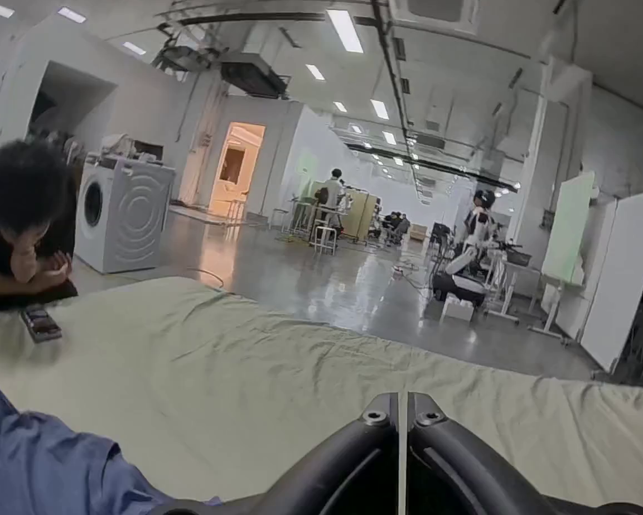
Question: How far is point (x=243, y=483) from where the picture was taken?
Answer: 356 mm

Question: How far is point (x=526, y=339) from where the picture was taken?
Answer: 2816 mm

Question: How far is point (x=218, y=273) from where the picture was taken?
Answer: 3294 mm

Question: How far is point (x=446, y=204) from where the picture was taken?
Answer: 6943 mm

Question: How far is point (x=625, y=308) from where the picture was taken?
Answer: 1868 mm

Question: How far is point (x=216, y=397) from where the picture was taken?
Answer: 536 mm

